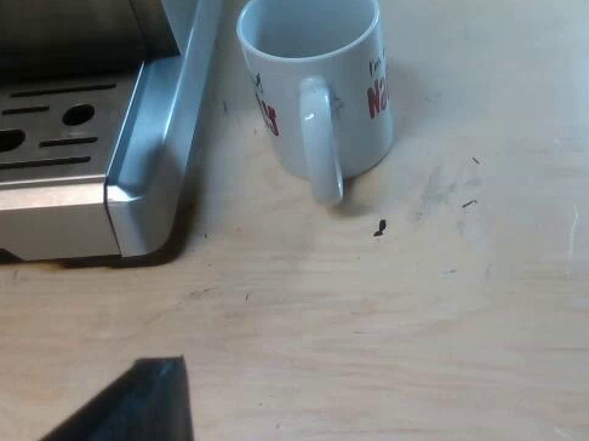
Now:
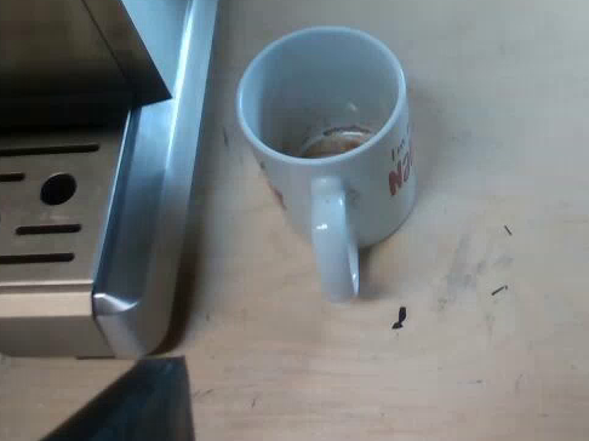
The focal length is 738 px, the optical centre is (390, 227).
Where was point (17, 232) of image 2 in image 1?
[40, 145]
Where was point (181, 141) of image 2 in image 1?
[187, 88]
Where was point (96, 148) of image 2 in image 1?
[113, 86]
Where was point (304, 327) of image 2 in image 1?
[294, 239]
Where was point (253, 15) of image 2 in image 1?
hidden
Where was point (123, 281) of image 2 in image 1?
[132, 177]
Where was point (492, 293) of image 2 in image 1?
[463, 206]
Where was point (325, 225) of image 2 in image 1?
[313, 115]
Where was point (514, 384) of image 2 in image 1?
[484, 271]
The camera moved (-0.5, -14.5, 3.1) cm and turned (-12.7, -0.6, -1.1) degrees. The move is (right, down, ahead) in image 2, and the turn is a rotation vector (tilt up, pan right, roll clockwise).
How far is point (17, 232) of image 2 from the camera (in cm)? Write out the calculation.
Same point in image 1: (40, 145)
Lens distortion: small
Without the rotation = (40, 145) rotated by (12.7, 0.6, 1.1) degrees = (35, -34)
Disparity in y = -34 - 232 = -266 px
Pixels from centre = -34 - 227 = -261 px
Depth = (focal length * move down - pixels from centre * move ahead) / disparity = (738 * (-14.5) - (-261) * 3.1) / (-266) = (-10701 - (-809.1)) / (-266) = -9891.9 / (-266) = 37.2 cm
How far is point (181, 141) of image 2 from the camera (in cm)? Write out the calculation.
Same point in image 1: (187, 88)
Lens distortion: small
Without the rotation = (187, 88) rotated by (12.7, 0.6, 1.1) degrees = (186, -95)
Disparity in y = -95 - 141 = -236 px
Pixels from centre = -95 - 227 = -322 px
Depth = (focal length * move down - pixels from centre * move ahead) / disparity = (738 * (-14.5) - (-322) * 3.1) / (-236) = (-10701 - (-998.2)) / (-236) = -9702.8 / (-236) = 41.1 cm
